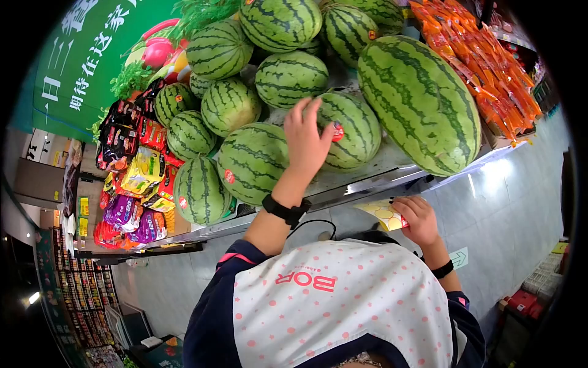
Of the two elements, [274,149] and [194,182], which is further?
[194,182]

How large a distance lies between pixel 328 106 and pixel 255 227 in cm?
27.2

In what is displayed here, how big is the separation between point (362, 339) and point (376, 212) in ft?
0.759

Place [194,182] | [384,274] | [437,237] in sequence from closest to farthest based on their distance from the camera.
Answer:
1. [384,274]
2. [437,237]
3. [194,182]

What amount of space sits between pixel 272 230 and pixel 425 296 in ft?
0.867

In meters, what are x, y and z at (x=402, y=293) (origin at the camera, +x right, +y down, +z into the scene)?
(0.141, 0.121, 0.179)

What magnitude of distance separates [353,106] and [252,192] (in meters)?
0.280

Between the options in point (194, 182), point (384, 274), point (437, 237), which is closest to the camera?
point (384, 274)

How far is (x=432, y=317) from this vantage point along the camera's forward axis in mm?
136

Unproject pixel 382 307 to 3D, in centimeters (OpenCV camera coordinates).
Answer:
(10.9, 13.1, 17.0)

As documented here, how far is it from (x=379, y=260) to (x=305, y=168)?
0.188 meters

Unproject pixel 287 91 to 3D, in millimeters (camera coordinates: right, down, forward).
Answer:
(-3, -266, 435)

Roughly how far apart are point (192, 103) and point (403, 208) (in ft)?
2.599

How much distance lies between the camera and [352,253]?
0.253 meters

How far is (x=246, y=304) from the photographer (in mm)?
186

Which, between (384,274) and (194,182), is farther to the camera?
(194,182)

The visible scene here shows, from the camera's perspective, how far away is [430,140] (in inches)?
9.65

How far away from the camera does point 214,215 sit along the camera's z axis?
0.515 m

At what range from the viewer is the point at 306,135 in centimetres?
30.1

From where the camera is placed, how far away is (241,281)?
201 millimetres

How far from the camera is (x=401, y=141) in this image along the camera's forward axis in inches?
12.48

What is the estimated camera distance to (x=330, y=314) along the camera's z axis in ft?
0.562
